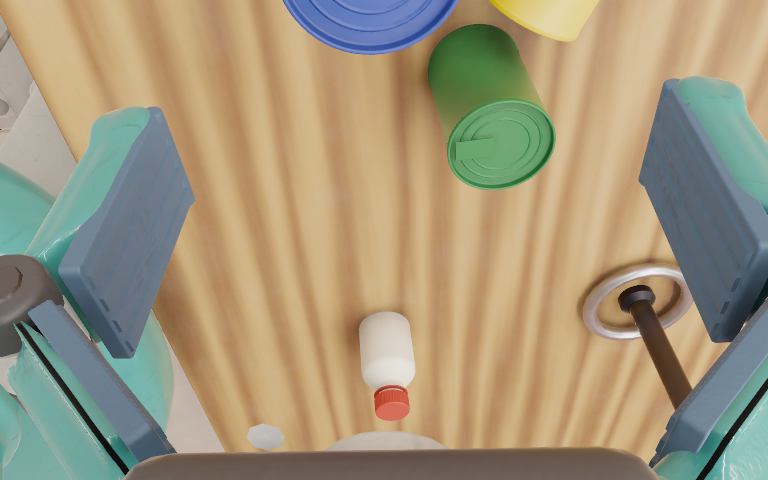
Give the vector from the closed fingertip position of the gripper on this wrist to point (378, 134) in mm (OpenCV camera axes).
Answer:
(-9, -62, 374)

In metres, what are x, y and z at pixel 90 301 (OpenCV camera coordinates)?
(-0.047, 0.010, 0.104)

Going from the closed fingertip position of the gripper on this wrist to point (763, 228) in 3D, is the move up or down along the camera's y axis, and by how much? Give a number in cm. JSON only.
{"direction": "down", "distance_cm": 1.9}

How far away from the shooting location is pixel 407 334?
645mm

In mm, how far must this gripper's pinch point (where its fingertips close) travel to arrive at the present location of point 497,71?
291

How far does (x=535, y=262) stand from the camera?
24.58 inches

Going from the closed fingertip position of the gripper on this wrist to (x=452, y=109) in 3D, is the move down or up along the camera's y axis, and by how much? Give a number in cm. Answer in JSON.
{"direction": "up", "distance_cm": 6.0}

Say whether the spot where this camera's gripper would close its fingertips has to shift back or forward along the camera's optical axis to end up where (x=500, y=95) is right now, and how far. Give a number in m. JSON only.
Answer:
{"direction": "forward", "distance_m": 0.251}

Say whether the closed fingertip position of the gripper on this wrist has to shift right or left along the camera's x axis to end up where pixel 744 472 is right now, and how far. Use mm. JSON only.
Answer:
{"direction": "right", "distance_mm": 37}

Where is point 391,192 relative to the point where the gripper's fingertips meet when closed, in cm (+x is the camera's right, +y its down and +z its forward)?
(0.1, -2.0, 41.6)

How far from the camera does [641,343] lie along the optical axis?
28.74 inches

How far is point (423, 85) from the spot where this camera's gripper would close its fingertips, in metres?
0.36

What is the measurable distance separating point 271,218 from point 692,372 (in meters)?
0.54

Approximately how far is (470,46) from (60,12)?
26.8cm

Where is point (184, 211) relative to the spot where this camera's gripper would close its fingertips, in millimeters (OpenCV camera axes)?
(-47, 14, 3)

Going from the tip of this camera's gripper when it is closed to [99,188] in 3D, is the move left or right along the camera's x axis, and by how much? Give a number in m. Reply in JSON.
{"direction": "left", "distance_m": 0.053}

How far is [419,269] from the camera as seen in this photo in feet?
2.03

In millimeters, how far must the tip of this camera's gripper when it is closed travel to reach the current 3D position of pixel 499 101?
260

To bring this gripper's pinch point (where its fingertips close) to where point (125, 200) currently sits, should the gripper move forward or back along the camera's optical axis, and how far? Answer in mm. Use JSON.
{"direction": "back", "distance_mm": 22}

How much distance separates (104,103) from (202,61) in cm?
8.1
